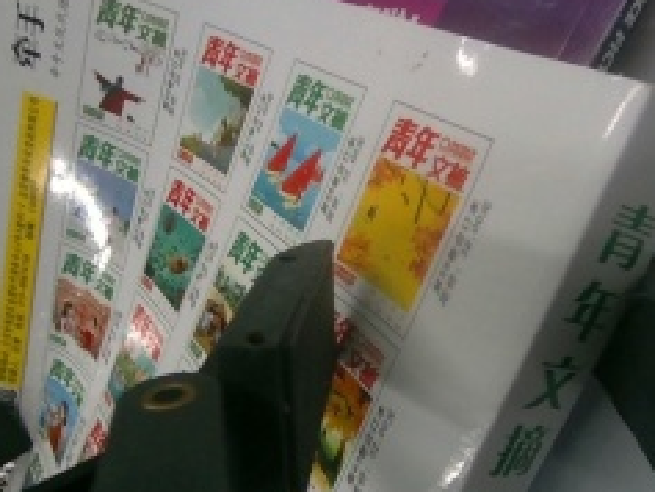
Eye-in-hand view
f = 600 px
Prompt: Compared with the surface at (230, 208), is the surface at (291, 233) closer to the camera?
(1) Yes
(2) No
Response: 1

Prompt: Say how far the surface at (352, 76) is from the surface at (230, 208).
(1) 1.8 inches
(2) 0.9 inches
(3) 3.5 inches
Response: 1

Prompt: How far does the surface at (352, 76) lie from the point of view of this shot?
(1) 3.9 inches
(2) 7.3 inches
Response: 1

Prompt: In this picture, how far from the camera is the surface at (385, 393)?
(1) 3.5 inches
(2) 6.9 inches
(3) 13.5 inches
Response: 1

